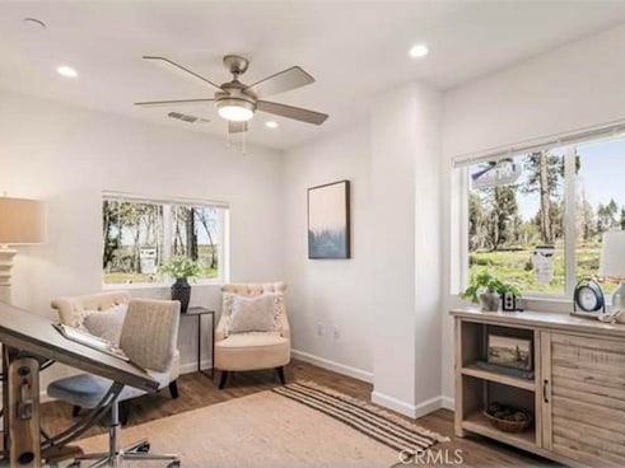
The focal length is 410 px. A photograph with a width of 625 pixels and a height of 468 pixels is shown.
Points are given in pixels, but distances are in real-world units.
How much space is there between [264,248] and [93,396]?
291 centimetres

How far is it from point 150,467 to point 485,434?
7.05ft

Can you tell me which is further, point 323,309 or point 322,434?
point 323,309

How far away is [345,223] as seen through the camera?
4.48m

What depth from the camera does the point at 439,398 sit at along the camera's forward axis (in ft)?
11.1

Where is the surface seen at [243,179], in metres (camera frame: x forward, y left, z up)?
(5.12, 0.83, 0.66)

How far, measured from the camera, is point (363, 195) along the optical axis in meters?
4.34

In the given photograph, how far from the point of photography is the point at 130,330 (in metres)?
3.01

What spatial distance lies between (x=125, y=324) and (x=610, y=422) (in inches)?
122

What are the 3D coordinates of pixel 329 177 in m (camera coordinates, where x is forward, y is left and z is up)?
(4.75, -0.20, 0.65)

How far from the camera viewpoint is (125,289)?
430cm

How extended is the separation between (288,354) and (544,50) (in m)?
3.34

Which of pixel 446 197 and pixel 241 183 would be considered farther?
pixel 241 183

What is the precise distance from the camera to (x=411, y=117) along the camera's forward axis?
10.8 feet

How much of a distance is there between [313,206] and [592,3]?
3.23 m

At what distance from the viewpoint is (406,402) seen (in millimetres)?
3270

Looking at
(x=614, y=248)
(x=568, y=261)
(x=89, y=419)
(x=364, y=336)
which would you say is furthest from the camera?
(x=364, y=336)

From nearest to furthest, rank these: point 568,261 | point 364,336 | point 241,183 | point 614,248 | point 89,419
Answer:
point 89,419
point 614,248
point 568,261
point 364,336
point 241,183

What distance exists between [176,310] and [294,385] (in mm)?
1652

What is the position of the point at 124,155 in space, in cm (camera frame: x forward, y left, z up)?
(425, 188, 78)

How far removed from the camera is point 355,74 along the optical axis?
318 centimetres

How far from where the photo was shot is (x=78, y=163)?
157 inches

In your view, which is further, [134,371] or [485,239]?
[485,239]
